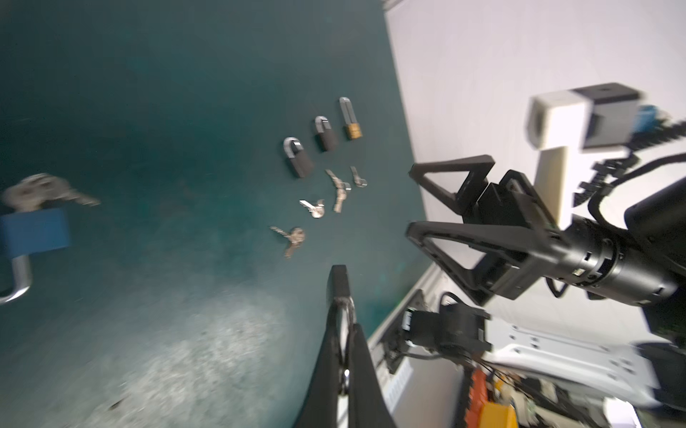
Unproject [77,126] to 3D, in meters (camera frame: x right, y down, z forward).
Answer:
(-0.191, -0.054, 0.176)

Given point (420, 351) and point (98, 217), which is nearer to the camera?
point (98, 217)

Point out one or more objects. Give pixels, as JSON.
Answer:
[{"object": "blue padlock", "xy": [35, 229]}]

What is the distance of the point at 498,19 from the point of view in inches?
22.66

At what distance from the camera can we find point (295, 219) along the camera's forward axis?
0.322 metres

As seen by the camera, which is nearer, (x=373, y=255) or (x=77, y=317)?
(x=77, y=317)

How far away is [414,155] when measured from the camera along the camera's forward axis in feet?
2.254

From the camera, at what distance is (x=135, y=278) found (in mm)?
189

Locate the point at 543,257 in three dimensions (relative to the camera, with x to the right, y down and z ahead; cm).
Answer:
(13.0, 3.1, 15.3)

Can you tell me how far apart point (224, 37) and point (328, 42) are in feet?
0.720

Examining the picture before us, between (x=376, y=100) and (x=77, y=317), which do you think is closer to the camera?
(x=77, y=317)

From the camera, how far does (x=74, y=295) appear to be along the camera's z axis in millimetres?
163

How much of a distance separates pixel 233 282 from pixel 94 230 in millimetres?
116

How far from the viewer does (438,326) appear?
1.446 feet

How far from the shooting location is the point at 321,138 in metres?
0.375

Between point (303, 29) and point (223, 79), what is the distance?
0.637 ft

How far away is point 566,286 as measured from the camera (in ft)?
0.651

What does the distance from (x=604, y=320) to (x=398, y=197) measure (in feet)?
1.795
